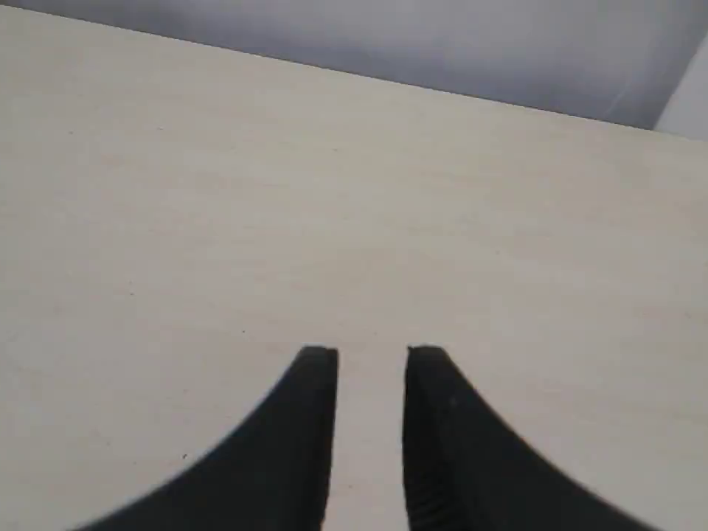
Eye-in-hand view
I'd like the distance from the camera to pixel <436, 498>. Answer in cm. 8.5 cm
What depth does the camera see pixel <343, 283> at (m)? 0.401 m
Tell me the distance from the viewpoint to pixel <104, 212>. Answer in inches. 16.4 in
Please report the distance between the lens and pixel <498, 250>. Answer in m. 0.460 m
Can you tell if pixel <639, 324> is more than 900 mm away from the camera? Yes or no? no
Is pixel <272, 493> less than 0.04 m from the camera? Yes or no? no
